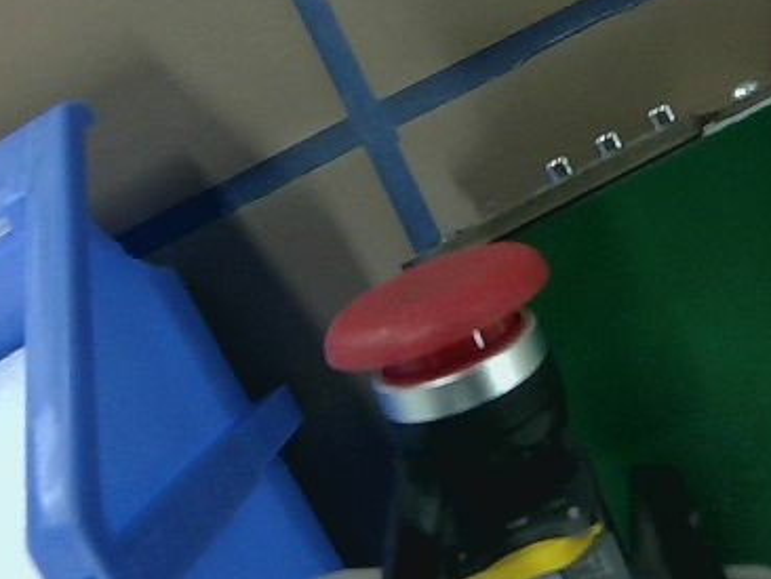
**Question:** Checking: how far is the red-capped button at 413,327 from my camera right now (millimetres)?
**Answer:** Somewhere near 149 mm.

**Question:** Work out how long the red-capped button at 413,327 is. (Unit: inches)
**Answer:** It's 1.5 in long.

